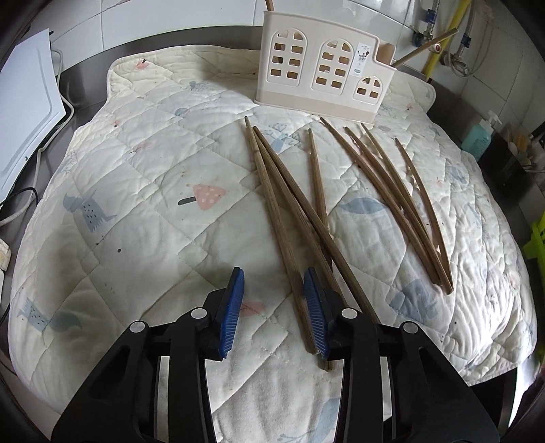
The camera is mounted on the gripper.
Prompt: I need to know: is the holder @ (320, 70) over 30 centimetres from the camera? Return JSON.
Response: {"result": false}

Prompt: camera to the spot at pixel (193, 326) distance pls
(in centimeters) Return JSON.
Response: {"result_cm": 6.8}

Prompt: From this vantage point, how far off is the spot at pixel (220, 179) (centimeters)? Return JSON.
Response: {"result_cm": 17.3}

